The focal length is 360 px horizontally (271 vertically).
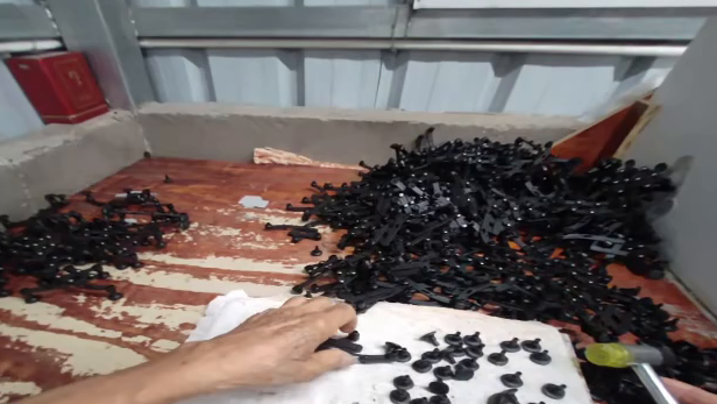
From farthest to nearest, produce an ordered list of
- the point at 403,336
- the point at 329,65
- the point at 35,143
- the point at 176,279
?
the point at 329,65 > the point at 35,143 > the point at 176,279 > the point at 403,336

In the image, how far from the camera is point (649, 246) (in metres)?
0.533

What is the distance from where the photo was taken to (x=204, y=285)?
39.8 centimetres

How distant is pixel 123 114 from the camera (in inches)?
31.82

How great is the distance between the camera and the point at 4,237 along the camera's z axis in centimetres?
40.4

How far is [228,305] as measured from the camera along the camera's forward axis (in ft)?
1.123

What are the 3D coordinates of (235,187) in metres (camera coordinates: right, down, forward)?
(-0.232, -0.036, 0.701)

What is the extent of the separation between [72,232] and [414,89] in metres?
0.741

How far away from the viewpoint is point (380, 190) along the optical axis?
615mm

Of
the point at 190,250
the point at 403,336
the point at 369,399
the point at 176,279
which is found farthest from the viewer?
the point at 190,250

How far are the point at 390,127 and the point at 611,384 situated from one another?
65.1cm

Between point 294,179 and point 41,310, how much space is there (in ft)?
1.695

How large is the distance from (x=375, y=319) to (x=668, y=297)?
0.358 meters

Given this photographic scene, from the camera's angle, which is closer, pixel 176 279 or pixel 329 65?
pixel 176 279

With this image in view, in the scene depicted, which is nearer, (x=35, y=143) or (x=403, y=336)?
(x=403, y=336)

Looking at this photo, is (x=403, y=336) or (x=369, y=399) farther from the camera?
(x=403, y=336)

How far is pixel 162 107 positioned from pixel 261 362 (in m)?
0.847

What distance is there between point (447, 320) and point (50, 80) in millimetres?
824

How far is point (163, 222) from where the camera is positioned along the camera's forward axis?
529 mm

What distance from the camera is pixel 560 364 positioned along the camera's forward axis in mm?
298

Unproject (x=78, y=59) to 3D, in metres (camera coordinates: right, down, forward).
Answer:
(-0.525, -0.342, 0.746)

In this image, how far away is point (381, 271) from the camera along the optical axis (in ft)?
1.340

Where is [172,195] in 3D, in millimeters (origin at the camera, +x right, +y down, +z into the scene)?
(-334, -18, 648)
